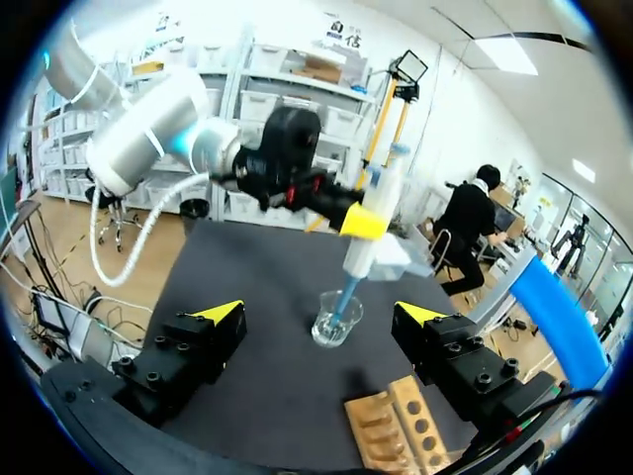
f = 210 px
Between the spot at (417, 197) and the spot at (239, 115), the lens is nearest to the spot at (239, 115).
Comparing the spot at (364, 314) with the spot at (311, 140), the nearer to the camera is the spot at (311, 140).
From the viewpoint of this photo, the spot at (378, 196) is 18.3 cm away.
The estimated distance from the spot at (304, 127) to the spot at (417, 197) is 274.9 cm.
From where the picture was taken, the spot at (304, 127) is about 19.1 cm away.
